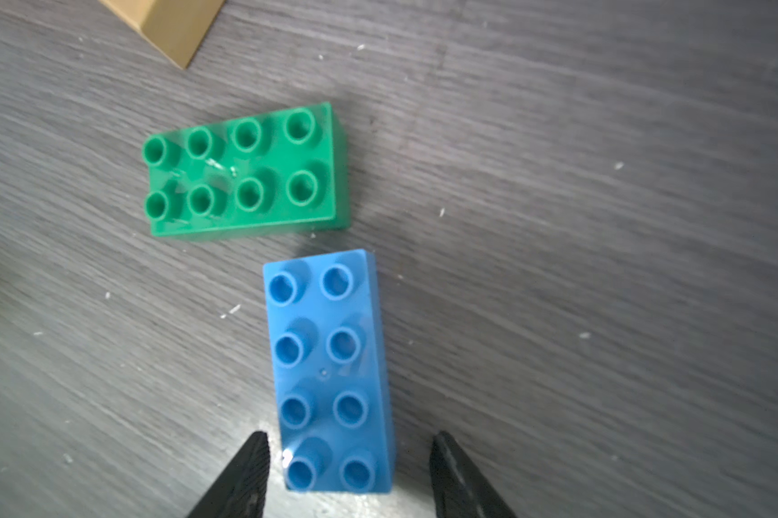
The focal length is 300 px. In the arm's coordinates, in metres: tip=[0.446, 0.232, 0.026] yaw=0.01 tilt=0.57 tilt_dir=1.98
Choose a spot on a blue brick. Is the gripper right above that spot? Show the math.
Blue brick: pixel (321, 289)
Going straight down, the gripper lands at: (357, 445)
Offset right in the image ≈ -0.008 m
Offset up in the image ≈ 0.045 m
Image right, in the arm's axes = (cos(yaw), sin(yaw)) = (cos(0.01), sin(0.01)) = (1.000, 0.010)
Image up, in the arm's axes = (-sin(yaw), cos(yaw)) = (-0.010, 1.000)
Move = offset right × image right + offset up × image up = -0.008 × (1.000, 0.010) + 0.045 × (-0.010, 1.000) = (-0.008, 0.045) m
New position = tip + move = (0.446, 0.232) + (-0.008, 0.045) = (0.438, 0.277) m
Length of the move = √((-0.008)² + 0.045²) = 0.046 m
Lined up (within 0.02 m)? 0.046 ≥ 0.02, so no
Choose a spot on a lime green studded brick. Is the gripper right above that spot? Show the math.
Lime green studded brick: pixel (252, 175)
Going straight down, the gripper lands at: (357, 445)
Offset right in the image ≈ -0.030 m
Offset up in the image ≈ 0.077 m
Image right, in the arm's axes = (cos(yaw), sin(yaw)) = (cos(0.01), sin(0.01)) = (1.000, 0.010)
Image up, in the arm's axes = (-sin(yaw), cos(yaw)) = (-0.010, 1.000)
Move = offset right × image right + offset up × image up = -0.030 × (1.000, 0.010) + 0.077 × (-0.010, 1.000) = (-0.031, 0.077) m
New position = tip + move = (0.446, 0.232) + (-0.031, 0.077) = (0.415, 0.309) m
Length of the move = √((-0.031)² + 0.077²) = 0.083 m
Lined up (within 0.02 m)? 0.083 ≥ 0.02, so no
